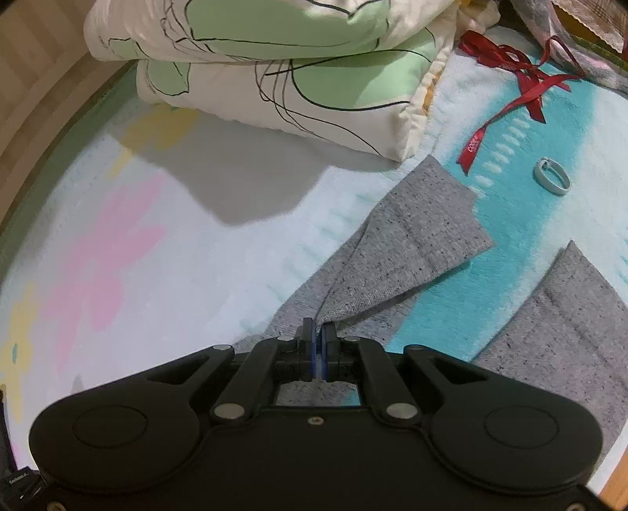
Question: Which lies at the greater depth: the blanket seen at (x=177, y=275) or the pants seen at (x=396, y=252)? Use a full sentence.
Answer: Of the blanket seen at (x=177, y=275) and the pants seen at (x=396, y=252), the one sitting further away is the blanket.

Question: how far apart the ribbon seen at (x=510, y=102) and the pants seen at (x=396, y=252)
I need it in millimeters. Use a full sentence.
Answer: The vector from the ribbon seen at (x=510, y=102) to the pants seen at (x=396, y=252) has a length of 225 millimetres.

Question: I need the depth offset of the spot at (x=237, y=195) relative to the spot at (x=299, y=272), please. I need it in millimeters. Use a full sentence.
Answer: The range offset of the spot at (x=237, y=195) beyond the spot at (x=299, y=272) is 52 millimetres.

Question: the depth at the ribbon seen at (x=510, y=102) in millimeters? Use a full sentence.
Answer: The ribbon seen at (x=510, y=102) is at a depth of 221 millimetres.

